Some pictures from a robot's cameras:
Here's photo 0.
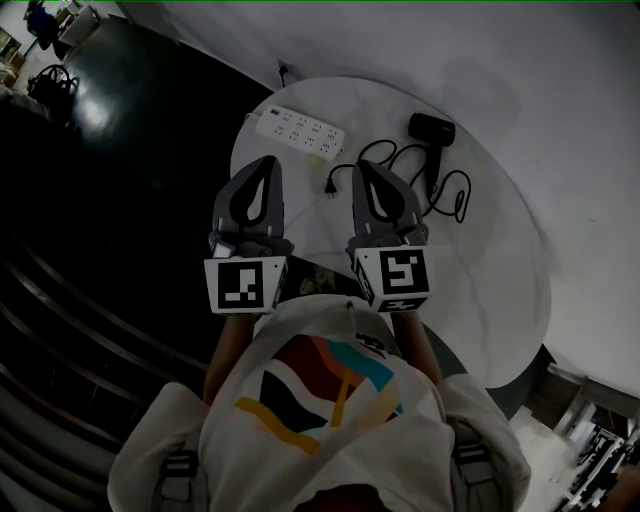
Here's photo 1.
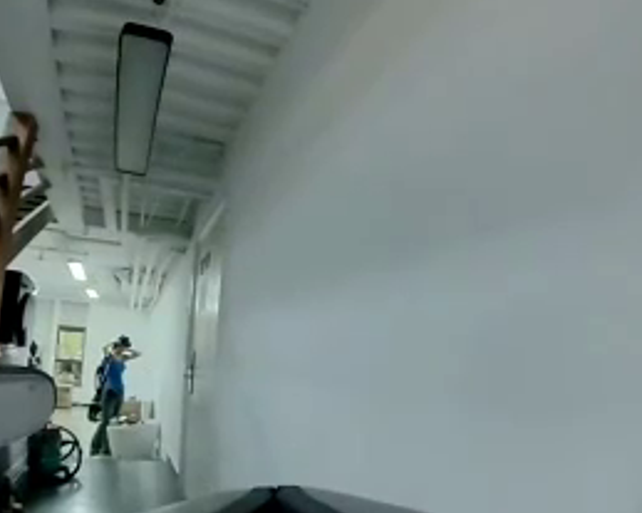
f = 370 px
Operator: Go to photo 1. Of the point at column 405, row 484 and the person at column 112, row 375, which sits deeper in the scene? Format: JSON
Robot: {"value": "person at column 112, row 375"}
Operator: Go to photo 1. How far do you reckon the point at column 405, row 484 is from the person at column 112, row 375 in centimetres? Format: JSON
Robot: {"value_cm": 521.2}
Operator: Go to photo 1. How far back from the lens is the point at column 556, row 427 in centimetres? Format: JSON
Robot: {"value_cm": 40.3}
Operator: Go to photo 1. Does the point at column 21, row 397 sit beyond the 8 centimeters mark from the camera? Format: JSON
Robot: {"value": true}
